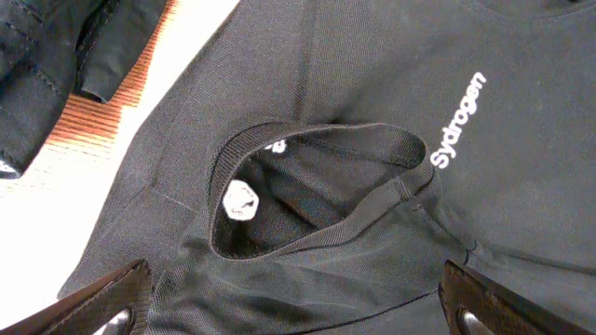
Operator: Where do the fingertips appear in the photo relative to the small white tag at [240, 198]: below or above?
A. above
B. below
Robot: B.
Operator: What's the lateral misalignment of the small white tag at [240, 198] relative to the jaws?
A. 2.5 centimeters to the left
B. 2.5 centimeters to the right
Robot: A.
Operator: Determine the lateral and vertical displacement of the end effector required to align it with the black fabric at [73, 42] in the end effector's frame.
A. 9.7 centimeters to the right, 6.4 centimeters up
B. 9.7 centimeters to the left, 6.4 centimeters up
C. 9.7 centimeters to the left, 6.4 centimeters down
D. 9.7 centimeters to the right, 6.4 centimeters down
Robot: B.
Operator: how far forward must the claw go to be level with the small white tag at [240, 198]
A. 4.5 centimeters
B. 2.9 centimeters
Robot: A.
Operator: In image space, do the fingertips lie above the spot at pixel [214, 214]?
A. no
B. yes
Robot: A.
